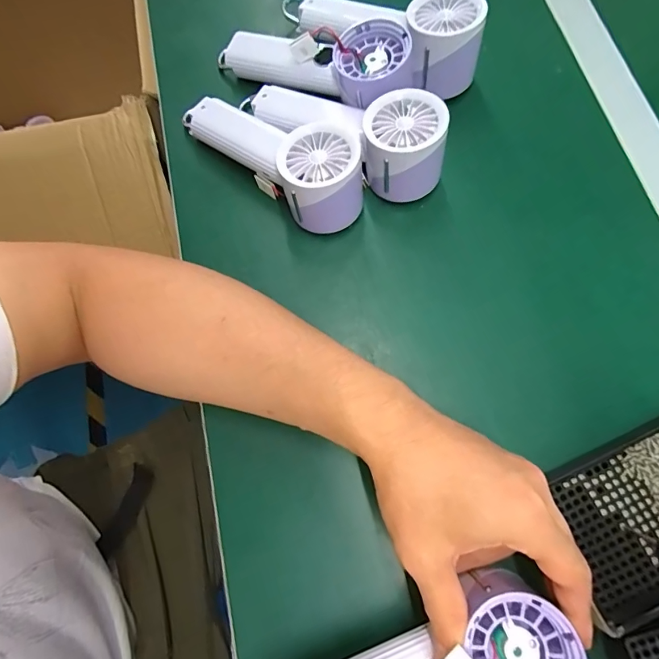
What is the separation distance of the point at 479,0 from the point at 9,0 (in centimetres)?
90.2

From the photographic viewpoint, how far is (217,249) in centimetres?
37.7

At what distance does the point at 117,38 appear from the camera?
3.008ft

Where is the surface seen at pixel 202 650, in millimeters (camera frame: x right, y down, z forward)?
(-130, 328, 439)

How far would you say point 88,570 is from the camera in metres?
0.33

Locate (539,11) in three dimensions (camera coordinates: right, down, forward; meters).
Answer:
(0.206, -0.313, 0.410)

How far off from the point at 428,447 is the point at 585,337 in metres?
0.18

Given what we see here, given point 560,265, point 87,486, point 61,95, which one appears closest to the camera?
point 560,265

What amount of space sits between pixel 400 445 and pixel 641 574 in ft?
0.60

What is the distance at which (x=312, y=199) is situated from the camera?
1.014 feet

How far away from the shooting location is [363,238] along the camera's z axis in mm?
355

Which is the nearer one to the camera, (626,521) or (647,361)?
(626,521)

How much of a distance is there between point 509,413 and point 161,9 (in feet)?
1.77

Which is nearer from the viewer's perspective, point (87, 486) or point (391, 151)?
point (391, 151)

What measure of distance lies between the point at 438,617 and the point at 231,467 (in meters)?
0.16

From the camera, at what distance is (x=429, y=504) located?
22.8 cm

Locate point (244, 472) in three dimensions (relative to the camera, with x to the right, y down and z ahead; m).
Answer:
(-0.063, 0.106, 0.314)

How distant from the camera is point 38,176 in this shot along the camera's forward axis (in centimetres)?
42.3

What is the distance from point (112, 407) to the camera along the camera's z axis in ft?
3.58

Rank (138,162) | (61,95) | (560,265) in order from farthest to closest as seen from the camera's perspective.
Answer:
(61,95)
(138,162)
(560,265)

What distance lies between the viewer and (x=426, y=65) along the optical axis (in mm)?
347

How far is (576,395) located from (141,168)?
44.4 cm

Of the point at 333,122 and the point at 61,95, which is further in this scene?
the point at 61,95
